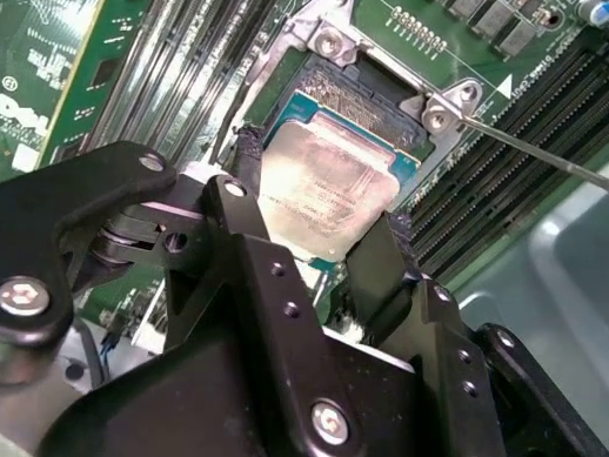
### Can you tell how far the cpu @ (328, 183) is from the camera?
roughly 14.2 cm

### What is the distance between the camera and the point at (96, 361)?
roughly 20.8 cm

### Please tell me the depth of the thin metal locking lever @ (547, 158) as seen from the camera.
roughly 12.8 cm

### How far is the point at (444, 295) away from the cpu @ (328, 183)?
roughly 4.6 cm

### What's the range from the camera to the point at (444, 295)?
roughly 12.6 cm

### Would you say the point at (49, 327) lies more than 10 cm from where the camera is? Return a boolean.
false

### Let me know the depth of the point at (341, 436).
roughly 6.2 cm

